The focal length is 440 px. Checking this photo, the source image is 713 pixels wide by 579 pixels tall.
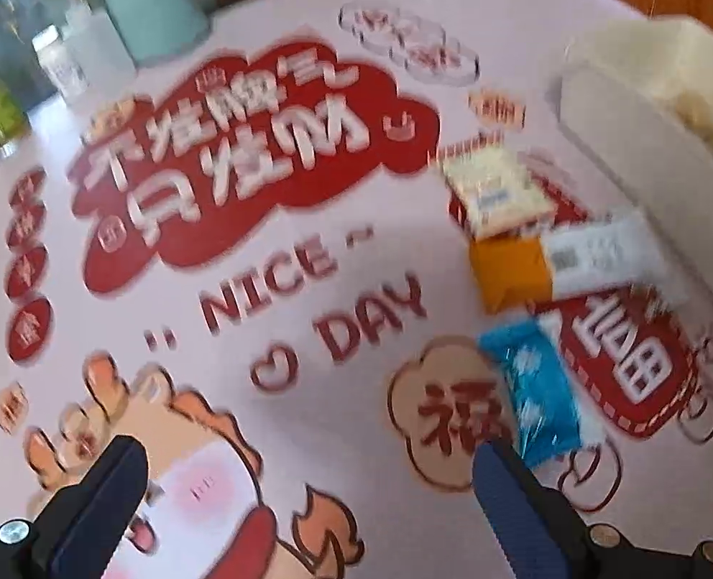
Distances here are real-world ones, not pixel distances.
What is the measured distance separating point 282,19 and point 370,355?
441 millimetres

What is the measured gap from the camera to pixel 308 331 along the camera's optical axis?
252 millimetres

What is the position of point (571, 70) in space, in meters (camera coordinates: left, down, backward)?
(-0.161, -0.161, -0.268)

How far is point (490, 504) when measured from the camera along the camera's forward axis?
9.7cm

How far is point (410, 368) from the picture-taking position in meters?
0.236

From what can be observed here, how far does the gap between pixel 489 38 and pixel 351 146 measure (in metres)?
0.231

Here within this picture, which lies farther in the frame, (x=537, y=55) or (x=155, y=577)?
(x=537, y=55)

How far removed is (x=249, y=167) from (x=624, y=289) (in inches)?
11.05

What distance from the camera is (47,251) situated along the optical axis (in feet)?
1.023

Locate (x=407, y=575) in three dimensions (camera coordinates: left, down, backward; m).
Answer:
(-0.029, 0.137, -0.181)

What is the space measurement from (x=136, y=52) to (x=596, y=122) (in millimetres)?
490

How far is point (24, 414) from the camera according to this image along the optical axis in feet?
0.777

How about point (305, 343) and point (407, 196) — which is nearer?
point (305, 343)

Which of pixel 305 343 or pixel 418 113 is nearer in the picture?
pixel 305 343

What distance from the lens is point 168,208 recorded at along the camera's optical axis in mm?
315

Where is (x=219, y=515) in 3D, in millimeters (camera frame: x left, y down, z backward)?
(70, 118, -202)

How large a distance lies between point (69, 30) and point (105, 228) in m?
0.275

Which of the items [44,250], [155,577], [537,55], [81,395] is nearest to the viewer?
[155,577]

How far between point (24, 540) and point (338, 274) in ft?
0.748

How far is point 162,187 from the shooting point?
1.080 feet

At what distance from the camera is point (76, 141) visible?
392 millimetres

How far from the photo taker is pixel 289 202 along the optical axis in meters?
0.303

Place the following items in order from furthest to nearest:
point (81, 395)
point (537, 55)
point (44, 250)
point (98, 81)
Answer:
point (98, 81) > point (537, 55) > point (44, 250) > point (81, 395)
